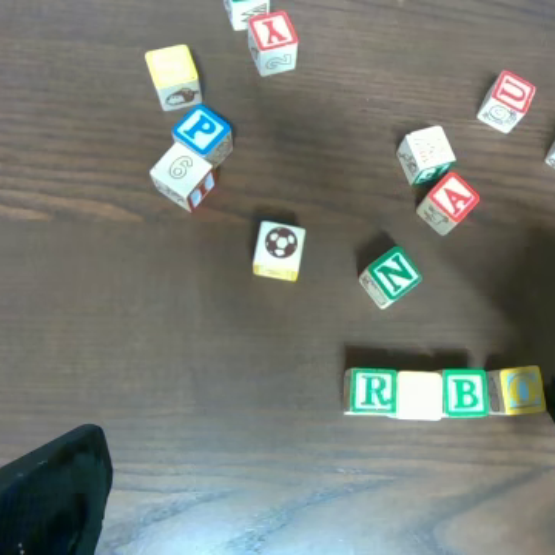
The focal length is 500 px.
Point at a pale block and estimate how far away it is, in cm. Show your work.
Position in the image: (279, 244)
Edges: (273, 278), (283, 225)
Span in pixels = sqrt((283 - 273)**2 + (278 - 225)**2) = 54 px
Actual span ~ 3.6 cm
Distance = focal length * actual span / span in pixels = 500 * 3.6 / 54 = 33.3 cm
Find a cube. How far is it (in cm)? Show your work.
Position in the image: (506, 102)
Edges: (487, 93), (526, 112)
Span in pixels = sqrt((526 - 487)**2 + (112 - 93)**2) = 43 px
Actual span ~ 3.3 cm
Distance = focal length * actual span / span in pixels = 500 * 3.3 / 43 = 38.4 cm
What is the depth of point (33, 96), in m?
0.357
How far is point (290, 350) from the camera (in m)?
0.344
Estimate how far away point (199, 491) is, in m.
0.313
